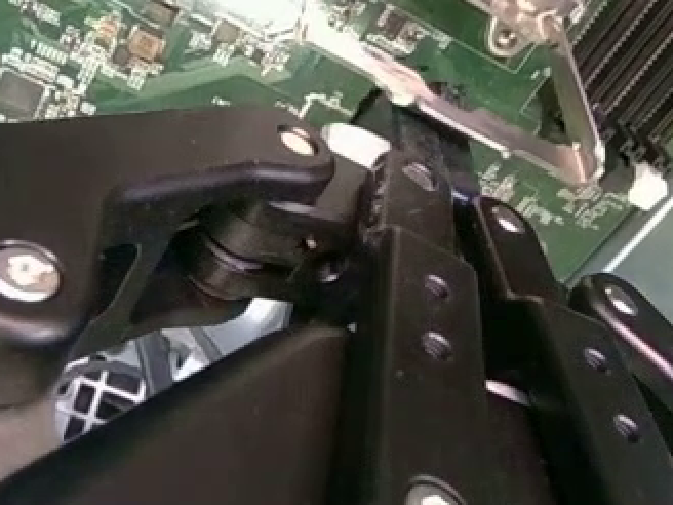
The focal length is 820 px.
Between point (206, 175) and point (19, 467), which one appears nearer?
point (19, 467)

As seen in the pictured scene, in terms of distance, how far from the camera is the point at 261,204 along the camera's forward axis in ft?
0.359

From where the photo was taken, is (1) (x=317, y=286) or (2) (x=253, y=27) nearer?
(1) (x=317, y=286)

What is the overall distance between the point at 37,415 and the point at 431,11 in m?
0.148

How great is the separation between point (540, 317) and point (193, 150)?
0.155 ft

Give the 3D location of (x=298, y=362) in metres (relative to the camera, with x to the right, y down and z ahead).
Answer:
(-0.004, 0.011, 0.082)

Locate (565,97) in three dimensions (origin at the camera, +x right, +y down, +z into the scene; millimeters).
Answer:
(56, -38, 195)

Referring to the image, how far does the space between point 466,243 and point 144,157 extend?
2.15 inches

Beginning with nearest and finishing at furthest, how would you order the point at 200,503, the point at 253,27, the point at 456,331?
1. the point at 200,503
2. the point at 456,331
3. the point at 253,27

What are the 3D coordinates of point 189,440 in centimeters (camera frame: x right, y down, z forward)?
(-1.2, 1.5, 6.8)

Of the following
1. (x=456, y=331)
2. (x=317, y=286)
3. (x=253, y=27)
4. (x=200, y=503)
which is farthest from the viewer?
(x=253, y=27)

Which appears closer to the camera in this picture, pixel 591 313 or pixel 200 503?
pixel 200 503

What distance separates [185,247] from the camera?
0.359 feet

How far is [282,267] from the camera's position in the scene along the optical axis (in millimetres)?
114

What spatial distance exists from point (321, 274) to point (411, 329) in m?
0.032

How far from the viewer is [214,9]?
0.192 meters

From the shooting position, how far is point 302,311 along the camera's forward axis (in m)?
0.113

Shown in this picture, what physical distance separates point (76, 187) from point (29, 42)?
0.132 metres

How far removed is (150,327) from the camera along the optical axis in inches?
4.00

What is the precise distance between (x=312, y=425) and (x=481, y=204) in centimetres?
6.8

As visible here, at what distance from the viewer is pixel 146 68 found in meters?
0.202

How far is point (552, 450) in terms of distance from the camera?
0.283 feet

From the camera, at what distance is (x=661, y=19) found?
19.0cm
